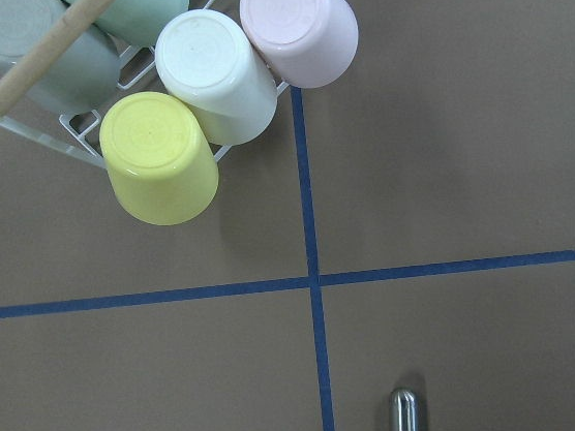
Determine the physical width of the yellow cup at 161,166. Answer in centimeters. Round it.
About 6 cm.
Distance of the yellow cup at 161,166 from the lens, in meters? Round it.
Depth: 0.28 m.
